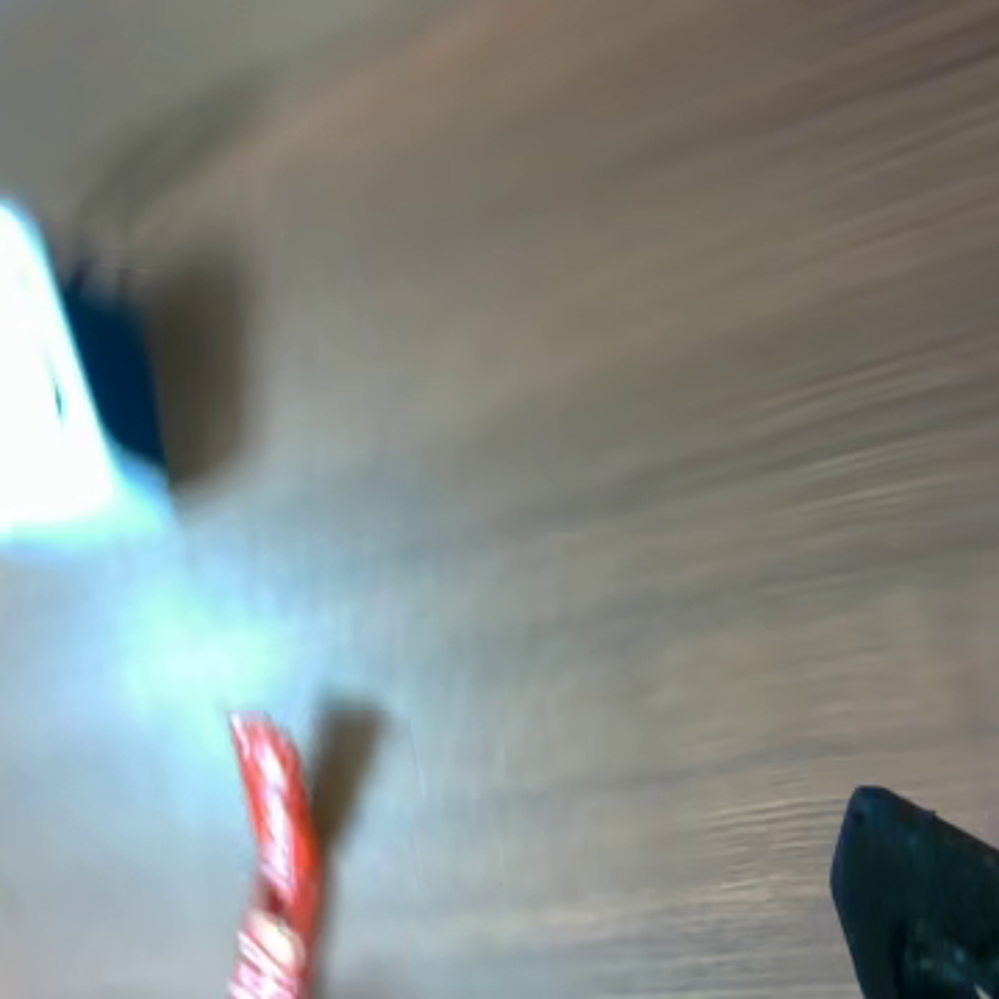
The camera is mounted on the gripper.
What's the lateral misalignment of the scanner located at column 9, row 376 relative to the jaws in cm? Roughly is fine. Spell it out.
left sixteen centimetres
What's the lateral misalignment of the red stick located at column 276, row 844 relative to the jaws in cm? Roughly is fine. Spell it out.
left five centimetres
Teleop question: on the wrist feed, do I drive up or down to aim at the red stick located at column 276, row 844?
down
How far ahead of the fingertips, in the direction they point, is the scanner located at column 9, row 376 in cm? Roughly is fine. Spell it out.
twenty-eight centimetres
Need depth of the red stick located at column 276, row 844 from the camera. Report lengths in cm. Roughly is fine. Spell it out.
thirty-seven centimetres
